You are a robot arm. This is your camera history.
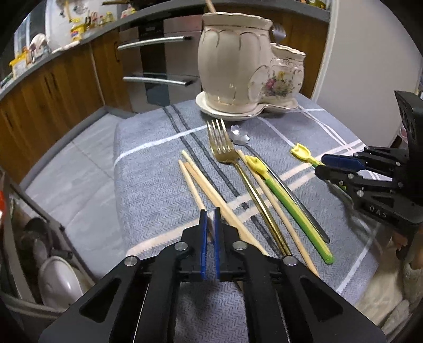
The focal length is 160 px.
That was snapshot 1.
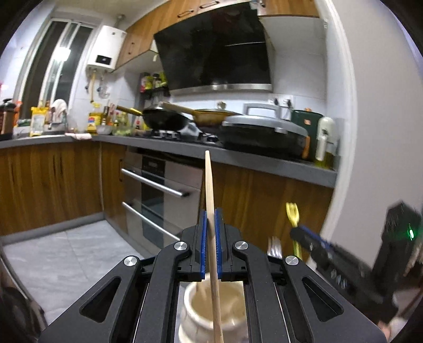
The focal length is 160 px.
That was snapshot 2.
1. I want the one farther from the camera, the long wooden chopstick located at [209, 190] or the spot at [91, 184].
the spot at [91, 184]
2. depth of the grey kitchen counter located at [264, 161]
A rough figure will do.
18 inches
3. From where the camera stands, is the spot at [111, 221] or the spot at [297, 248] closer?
the spot at [297, 248]
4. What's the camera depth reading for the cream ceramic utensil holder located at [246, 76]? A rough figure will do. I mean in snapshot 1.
6 inches
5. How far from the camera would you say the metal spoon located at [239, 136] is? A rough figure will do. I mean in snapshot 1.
8 inches
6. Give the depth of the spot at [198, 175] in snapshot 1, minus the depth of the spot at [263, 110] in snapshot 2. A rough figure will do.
-14 inches
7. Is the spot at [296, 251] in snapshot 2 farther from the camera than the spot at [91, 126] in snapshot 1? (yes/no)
no
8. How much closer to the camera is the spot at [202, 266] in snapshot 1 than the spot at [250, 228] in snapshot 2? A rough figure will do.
18 inches
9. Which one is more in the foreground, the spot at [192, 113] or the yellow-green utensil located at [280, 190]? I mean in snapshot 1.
the yellow-green utensil located at [280, 190]
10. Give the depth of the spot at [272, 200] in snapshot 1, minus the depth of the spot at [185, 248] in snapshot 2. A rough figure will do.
3 inches
